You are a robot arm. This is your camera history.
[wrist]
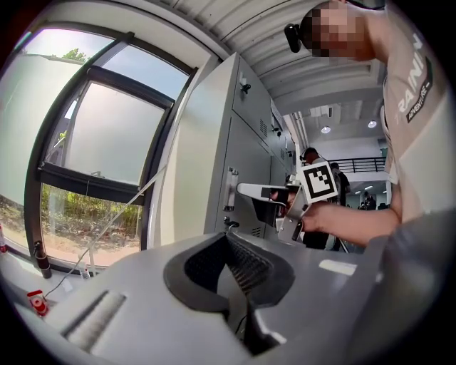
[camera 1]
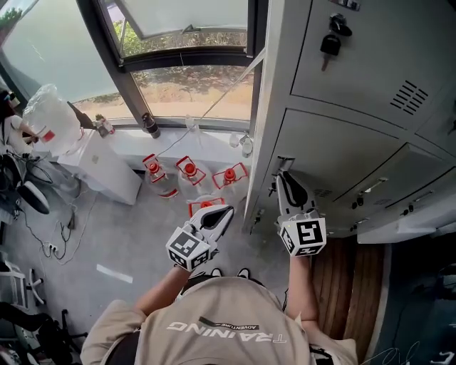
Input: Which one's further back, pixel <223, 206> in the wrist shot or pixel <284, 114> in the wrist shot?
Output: It's pixel <284, 114> in the wrist shot.
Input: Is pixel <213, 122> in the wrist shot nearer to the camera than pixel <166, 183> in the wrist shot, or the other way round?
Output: Pixel <213, 122> in the wrist shot sits closer.
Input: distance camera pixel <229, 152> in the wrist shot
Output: The depth is 26.7 cm.
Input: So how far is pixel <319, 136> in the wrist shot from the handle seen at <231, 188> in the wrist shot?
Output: Roughly 747.9 cm in a straight line.
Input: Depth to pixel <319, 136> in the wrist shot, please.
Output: Somewhere near 481.5 cm.
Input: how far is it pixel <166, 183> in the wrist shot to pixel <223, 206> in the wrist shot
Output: Somewhere around 33.7 cm.
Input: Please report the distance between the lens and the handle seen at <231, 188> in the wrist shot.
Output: The handle seen at <231, 188> in the wrist shot sits about 26.6 cm away.
